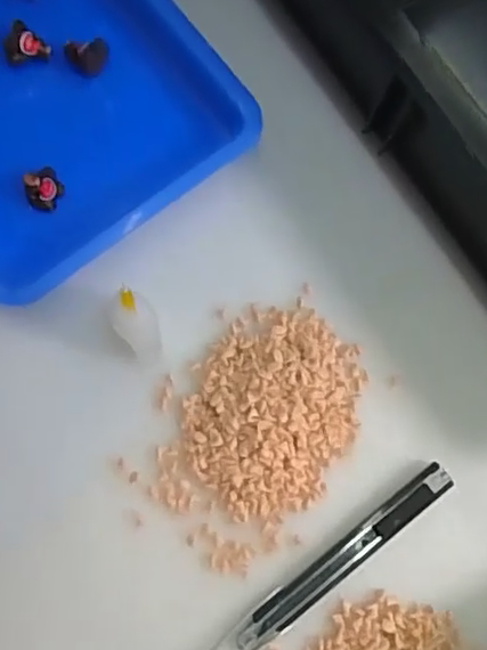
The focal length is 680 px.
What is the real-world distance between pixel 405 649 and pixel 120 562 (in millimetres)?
148

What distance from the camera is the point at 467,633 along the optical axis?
350mm

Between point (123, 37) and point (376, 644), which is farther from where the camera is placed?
point (123, 37)

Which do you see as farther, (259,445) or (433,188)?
(433,188)

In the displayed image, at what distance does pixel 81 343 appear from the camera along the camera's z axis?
0.368m

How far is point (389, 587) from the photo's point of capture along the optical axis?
13.78 inches

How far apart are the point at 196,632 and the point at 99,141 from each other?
0.264 m

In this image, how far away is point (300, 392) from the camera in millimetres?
349

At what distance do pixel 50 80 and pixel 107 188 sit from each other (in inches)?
2.80

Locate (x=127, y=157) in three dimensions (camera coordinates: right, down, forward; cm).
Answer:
(-6.4, -9.2, 37.5)

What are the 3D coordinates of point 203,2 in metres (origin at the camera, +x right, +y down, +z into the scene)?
(-0.025, -0.203, 0.432)

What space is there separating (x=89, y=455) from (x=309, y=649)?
148 millimetres

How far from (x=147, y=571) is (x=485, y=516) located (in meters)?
0.178

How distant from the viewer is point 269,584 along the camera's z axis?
1.129 feet

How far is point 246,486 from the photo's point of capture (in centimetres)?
34.7

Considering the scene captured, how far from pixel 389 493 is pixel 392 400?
0.049m

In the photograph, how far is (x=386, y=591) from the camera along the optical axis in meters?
0.349

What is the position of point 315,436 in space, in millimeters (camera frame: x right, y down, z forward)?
(37, 58, 353)

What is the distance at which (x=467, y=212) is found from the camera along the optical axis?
1.215 feet

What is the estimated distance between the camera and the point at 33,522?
0.350 m
